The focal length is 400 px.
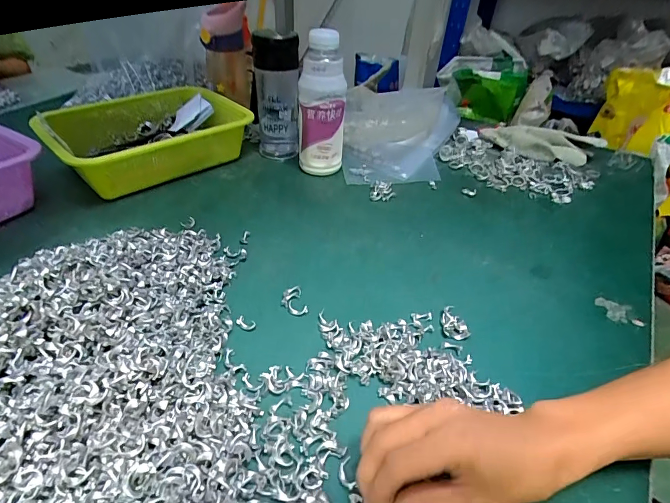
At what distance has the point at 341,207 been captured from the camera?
560mm

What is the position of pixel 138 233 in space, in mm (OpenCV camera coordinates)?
(-213, -20, 436)

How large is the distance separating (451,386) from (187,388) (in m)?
0.21

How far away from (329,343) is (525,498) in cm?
18.7

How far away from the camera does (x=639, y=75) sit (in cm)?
129.2

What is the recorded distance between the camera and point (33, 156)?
0.47 m

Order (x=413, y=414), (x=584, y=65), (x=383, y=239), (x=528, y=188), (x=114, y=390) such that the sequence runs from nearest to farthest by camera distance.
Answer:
(x=413, y=414), (x=114, y=390), (x=383, y=239), (x=528, y=188), (x=584, y=65)

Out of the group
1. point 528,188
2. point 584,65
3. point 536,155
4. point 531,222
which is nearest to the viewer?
point 531,222

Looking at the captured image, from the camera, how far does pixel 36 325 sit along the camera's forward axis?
32.0cm

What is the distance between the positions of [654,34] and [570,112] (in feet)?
1.06

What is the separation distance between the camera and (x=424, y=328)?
1.283ft

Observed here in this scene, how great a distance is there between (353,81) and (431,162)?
1.94 m

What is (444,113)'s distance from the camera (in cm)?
71.8

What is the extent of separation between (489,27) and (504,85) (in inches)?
17.27

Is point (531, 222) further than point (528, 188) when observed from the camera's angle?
No

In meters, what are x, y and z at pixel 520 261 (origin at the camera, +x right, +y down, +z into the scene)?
(0.226, 0.012, 0.491)

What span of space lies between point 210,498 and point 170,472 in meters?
0.03

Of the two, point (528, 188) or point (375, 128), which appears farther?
point (375, 128)

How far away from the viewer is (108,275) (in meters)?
0.36

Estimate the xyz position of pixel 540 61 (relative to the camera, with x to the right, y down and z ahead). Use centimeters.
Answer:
(83.5, -77.2, 163.6)

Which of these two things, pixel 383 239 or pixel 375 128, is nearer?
pixel 383 239

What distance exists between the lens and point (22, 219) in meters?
0.50

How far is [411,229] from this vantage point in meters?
0.53
